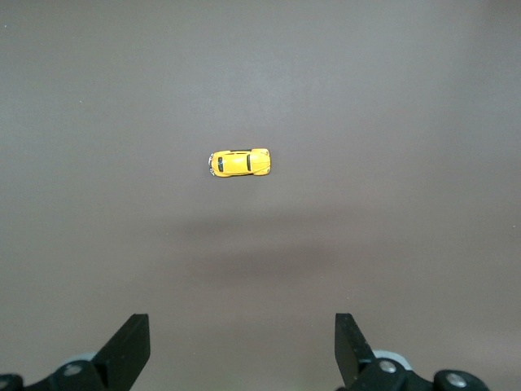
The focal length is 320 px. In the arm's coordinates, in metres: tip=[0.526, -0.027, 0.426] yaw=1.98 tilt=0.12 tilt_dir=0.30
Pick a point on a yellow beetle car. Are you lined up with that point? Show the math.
Yellow beetle car: pixel (234, 162)
Going straight down, the gripper lands at: (260, 184)
Error right in the image ≈ -0.045 m
Error up in the image ≈ 0.045 m
Image right, in the arm's axes = (cos(yaw), sin(yaw)) = (cos(1.98), sin(1.98)) = (-0.398, 0.917)
Image up, in the arm's axes = (-sin(yaw), cos(yaw)) = (-0.917, -0.398)
Move = error right × image right + error up × image up = -0.045 × (-0.398, 0.917) + 0.045 × (-0.917, -0.398) = (-0.023, -0.059) m
Target = tip + move = (0.526, -0.027) + (-0.023, -0.059) = (0.503, -0.086) m
Distance to move = √((-0.023)² + (-0.059)²) = 0.063 m
Lined up (within 0.02 m)? 0.063 ≥ 0.02, so no
